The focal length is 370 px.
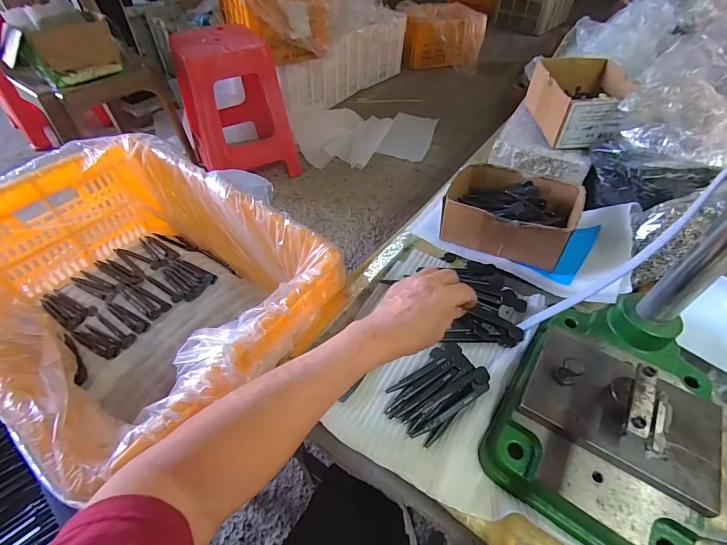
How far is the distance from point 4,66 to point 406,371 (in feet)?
4.346

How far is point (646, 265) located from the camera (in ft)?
1.472

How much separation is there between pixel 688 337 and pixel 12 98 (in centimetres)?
198.5

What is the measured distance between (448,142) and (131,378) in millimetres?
1505

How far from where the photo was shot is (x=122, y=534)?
7.39 inches

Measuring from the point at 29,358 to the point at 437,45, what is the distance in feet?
7.555

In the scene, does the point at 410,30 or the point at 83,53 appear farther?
the point at 410,30

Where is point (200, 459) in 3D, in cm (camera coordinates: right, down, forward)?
(-10.9, 12.5, 24.1)

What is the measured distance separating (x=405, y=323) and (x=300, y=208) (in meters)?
1.112

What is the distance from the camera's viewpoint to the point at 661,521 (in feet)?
0.918

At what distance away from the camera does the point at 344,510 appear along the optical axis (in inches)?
16.62

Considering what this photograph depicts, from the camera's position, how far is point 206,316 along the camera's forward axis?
0.585m

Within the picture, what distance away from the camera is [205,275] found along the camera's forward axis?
0.649 meters

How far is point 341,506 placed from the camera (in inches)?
16.68

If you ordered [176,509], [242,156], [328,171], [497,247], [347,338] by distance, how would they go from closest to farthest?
[176,509] < [347,338] < [497,247] < [242,156] < [328,171]

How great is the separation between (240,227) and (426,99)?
5.326 ft

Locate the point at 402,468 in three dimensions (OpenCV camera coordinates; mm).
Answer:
(35, 172, 317)

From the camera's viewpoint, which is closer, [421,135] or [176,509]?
[176,509]

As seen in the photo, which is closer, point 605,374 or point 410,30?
point 605,374

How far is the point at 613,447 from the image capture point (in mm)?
300

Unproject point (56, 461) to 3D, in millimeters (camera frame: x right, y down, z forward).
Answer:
(-250, 154, 293)

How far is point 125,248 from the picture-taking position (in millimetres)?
683

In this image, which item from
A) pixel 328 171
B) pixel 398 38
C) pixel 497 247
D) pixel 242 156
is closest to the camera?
pixel 497 247
